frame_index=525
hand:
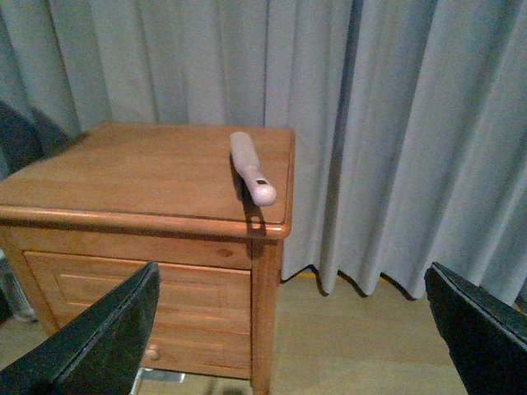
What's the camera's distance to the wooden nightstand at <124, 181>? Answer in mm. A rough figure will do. About 548 mm from the camera.
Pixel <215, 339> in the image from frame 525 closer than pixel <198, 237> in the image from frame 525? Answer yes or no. no
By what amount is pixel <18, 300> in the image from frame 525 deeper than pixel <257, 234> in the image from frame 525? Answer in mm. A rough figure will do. by 388 mm
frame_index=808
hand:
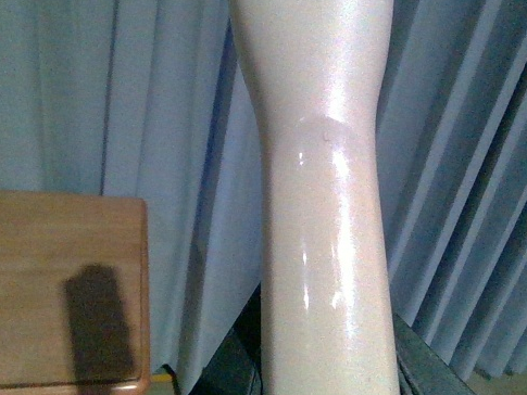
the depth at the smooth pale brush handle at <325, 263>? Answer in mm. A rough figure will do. 73 mm from the camera.
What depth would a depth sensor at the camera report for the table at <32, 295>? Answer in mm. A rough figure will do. Around 527 mm.
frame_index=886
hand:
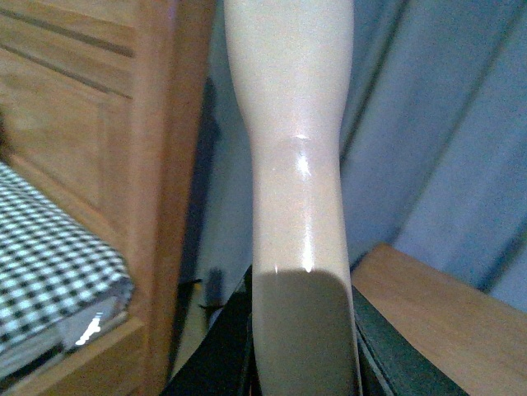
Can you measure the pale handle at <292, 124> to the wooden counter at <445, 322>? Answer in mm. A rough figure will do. That's roughly 563 mm.
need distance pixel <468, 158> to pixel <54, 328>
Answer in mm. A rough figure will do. Looks like 643 mm.
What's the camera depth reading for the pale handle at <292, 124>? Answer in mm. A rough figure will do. Approximately 84 mm.
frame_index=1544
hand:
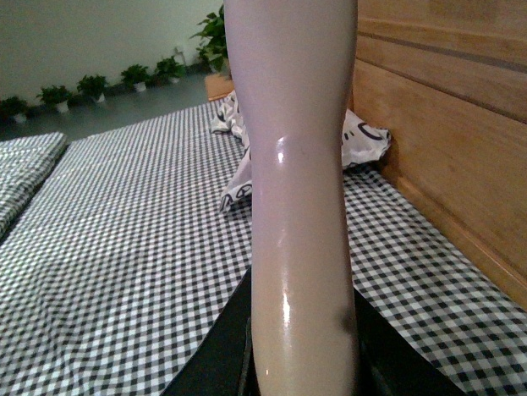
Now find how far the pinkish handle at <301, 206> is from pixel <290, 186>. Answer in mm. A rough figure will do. Just about 6 mm.
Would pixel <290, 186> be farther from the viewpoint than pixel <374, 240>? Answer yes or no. no
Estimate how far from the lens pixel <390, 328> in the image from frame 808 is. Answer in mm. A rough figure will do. It's roughly 75 mm from the lens.
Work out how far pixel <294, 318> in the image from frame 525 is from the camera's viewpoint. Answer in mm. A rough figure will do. I'd estimate 946 mm.
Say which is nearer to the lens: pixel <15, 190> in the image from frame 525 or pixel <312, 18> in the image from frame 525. I'd say pixel <15, 190> in the image from frame 525.
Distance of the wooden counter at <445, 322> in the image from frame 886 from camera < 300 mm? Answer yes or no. no
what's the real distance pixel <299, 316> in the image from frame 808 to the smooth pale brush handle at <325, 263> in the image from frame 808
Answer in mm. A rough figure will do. Around 10 mm, point to point.
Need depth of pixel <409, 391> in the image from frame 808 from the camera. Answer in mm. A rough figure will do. Maybe 67 mm.
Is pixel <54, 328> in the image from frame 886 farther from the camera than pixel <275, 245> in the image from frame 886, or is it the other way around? Pixel <54, 328> in the image from frame 886.
